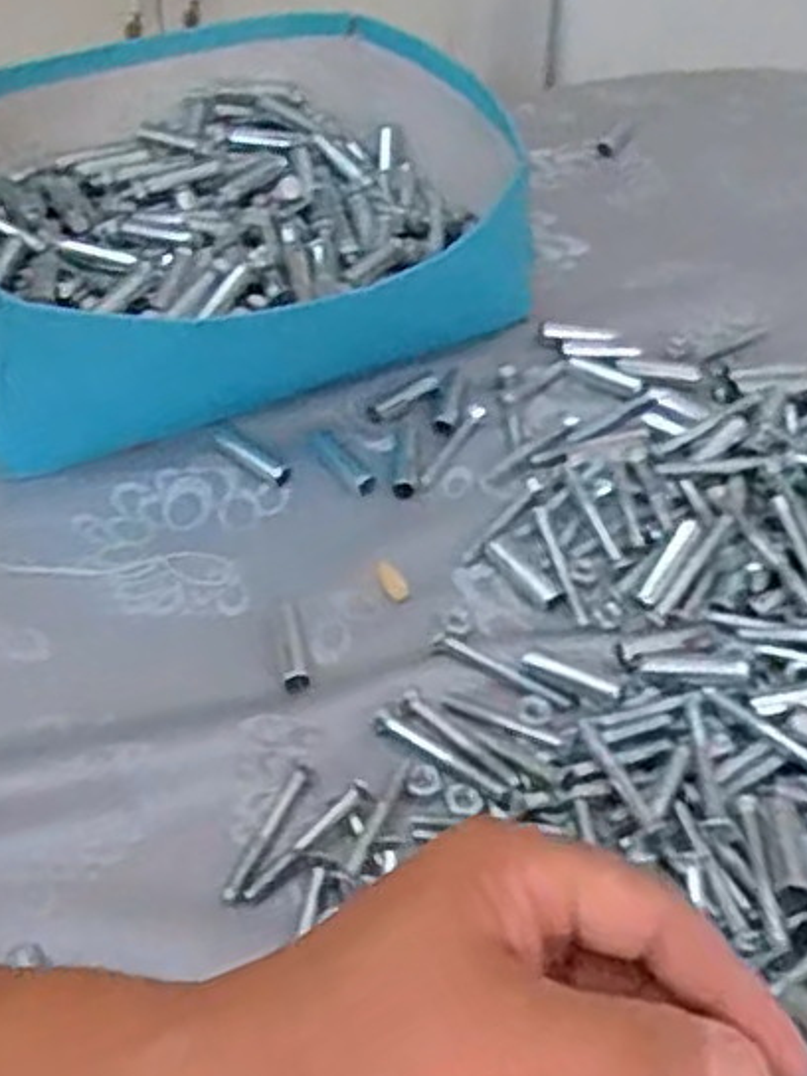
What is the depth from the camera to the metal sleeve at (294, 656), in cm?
46.8
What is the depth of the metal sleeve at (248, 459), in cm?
54.6
